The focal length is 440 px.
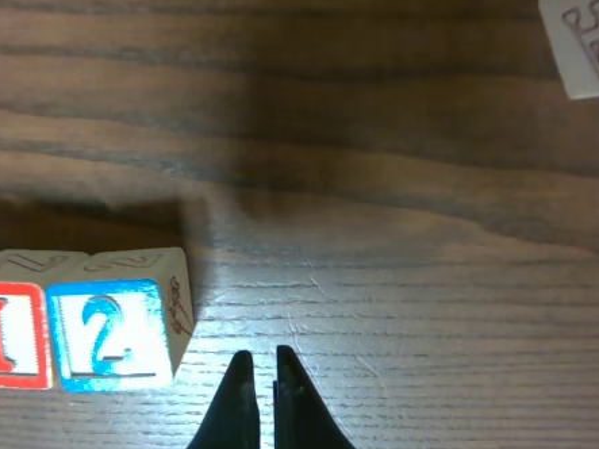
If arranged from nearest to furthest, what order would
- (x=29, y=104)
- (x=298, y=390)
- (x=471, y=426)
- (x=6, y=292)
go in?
1. (x=298, y=390)
2. (x=6, y=292)
3. (x=29, y=104)
4. (x=471, y=426)

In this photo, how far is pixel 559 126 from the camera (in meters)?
0.130

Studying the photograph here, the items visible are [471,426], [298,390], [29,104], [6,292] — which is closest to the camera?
[298,390]

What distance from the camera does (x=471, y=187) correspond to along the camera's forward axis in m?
0.133

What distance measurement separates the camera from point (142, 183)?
128 mm

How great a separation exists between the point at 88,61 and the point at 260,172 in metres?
0.059

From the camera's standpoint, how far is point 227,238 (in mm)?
132

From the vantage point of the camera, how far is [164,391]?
141 mm

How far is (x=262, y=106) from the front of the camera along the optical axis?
0.412ft

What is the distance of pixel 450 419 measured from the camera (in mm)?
147

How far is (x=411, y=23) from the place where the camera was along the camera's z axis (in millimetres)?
123

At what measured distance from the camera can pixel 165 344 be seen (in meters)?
0.106

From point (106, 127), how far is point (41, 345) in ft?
0.207

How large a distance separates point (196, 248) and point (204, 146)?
0.031m

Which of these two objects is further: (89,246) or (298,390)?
(89,246)

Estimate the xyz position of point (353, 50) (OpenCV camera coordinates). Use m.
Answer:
(0.015, -0.048, 0.124)

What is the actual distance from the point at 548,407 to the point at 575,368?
15mm

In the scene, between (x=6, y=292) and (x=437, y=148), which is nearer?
(x=6, y=292)

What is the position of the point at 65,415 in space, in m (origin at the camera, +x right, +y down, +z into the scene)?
(-0.080, 0.066, 0.142)

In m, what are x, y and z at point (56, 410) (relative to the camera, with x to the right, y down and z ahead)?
(-0.083, 0.064, 0.141)

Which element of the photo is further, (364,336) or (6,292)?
(364,336)

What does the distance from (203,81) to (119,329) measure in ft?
0.234

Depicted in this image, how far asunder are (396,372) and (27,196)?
0.128 metres
